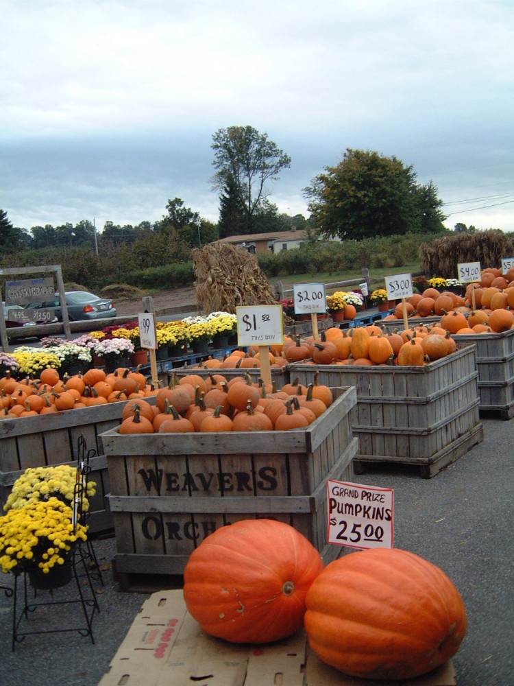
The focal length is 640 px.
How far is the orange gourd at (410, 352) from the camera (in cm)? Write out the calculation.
Edge pixels: (413, 338), (413, 366)
Physical size ≈ 24.4 cm
Apparent size = 366 - 338 = 28 px
Depth = focal length · physical size / apparent size = 640 · 24.4 / 28 = 557.7 cm
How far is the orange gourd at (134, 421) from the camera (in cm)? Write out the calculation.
Edge pixels: (118, 428), (153, 428)
Physical size ≈ 20.9 cm
Apparent size = 153 - 118 = 35 px
Depth = focal length · physical size / apparent size = 640 · 20.9 / 35 = 382.2 cm
